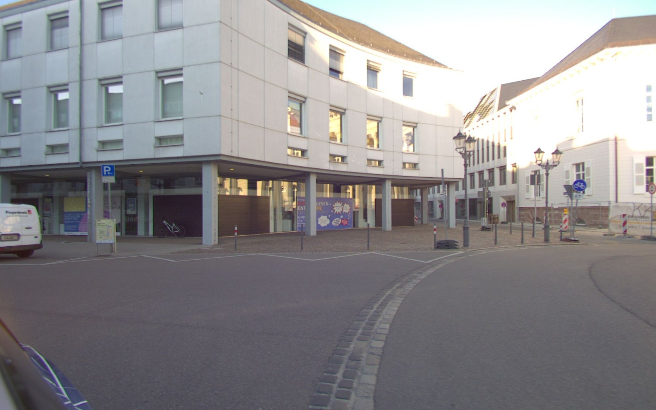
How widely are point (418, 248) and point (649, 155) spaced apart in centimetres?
2313

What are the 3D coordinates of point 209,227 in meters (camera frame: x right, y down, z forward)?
(-4.81, 0.96, 14.46)

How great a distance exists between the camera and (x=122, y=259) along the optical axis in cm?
1079

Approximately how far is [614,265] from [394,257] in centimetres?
559

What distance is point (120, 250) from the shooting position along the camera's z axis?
44.2 ft

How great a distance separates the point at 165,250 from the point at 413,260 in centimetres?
952

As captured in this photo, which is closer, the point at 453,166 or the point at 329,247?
the point at 329,247

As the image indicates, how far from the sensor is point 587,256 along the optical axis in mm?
10762

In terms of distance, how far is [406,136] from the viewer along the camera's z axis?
78.6ft

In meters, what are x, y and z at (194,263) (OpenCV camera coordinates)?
(-3.72, 1.68, 9.89)

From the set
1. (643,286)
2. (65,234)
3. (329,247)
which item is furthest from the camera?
(65,234)

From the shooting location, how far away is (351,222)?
24.9 meters

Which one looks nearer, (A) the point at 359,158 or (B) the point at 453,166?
(A) the point at 359,158

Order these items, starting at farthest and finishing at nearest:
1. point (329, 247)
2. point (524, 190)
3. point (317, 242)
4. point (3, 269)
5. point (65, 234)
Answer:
point (524, 190) → point (65, 234) → point (317, 242) → point (329, 247) → point (3, 269)

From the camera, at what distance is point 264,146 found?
52.7 feet

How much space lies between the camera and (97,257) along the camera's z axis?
12080mm

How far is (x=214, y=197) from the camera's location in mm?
14632

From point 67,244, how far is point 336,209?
15249 mm

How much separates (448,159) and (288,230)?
42.3 feet

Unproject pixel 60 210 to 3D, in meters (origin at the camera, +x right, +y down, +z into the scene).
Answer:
(-16.11, 0.42, 20.92)

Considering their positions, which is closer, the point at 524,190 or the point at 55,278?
the point at 55,278

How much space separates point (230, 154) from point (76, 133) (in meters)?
7.99

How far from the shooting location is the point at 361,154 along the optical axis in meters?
21.3
